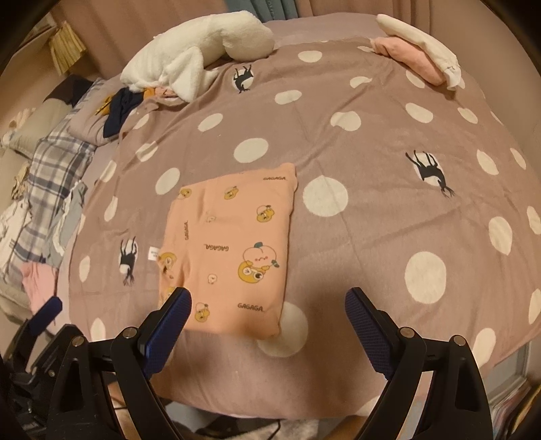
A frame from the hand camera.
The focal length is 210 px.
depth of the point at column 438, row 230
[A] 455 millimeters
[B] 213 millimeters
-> B
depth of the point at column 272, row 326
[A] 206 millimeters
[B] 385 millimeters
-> A
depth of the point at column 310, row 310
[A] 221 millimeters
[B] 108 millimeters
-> A
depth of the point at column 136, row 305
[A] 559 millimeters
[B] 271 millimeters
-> B
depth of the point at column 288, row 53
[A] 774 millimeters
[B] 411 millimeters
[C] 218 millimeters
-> B
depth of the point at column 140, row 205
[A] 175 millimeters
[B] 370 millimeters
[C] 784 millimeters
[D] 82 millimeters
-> B
